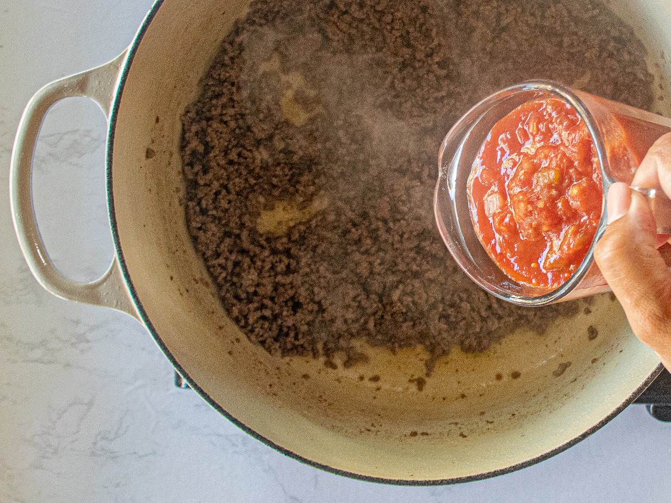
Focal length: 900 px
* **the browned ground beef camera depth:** 0.46 metres
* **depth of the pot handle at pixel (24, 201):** 0.40 metres
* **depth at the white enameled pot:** 0.47 metres
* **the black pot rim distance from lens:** 0.41 metres
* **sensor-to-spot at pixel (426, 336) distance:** 0.47 metres
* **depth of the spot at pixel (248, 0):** 0.47 metres
